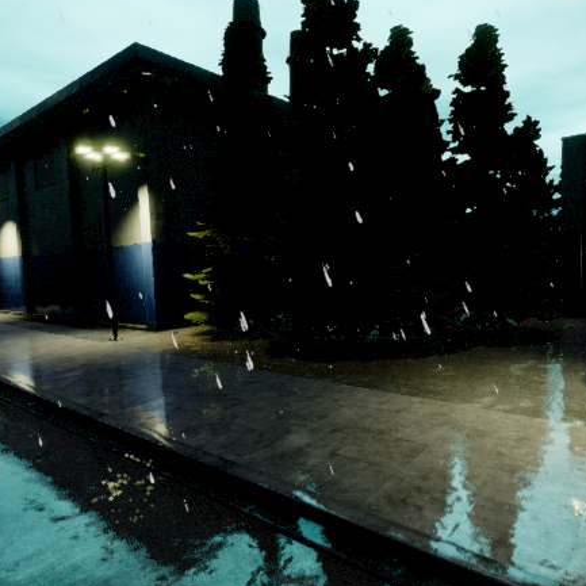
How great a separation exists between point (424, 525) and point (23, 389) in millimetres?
13103

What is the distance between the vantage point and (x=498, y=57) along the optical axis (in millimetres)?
19096

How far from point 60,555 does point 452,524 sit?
5324 millimetres

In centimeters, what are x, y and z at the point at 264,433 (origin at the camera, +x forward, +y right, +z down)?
(927, -55, 297)

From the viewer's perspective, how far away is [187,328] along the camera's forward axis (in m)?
27.2

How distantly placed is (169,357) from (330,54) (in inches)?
574

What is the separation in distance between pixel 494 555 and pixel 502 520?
2.53ft

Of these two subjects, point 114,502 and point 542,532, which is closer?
point 542,532

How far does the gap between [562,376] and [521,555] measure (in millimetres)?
9154

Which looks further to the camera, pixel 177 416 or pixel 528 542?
pixel 177 416

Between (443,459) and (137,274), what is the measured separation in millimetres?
24243

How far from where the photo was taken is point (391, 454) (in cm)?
784

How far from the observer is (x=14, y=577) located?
5920 mm

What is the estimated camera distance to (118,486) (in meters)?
8.08

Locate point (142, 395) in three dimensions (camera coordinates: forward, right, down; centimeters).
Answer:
(1271, -414, 290)

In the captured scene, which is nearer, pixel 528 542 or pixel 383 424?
pixel 528 542

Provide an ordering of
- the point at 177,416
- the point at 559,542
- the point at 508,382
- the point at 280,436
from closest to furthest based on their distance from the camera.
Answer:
the point at 559,542 < the point at 280,436 < the point at 177,416 < the point at 508,382

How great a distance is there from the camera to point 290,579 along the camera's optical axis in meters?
5.33

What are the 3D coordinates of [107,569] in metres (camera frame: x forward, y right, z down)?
(5.88, -2.34, 3.56)

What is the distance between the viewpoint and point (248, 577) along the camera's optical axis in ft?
17.9

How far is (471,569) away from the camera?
4.77 meters

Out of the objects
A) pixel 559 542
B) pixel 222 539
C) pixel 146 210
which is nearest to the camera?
pixel 559 542

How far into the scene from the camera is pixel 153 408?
37.9 ft
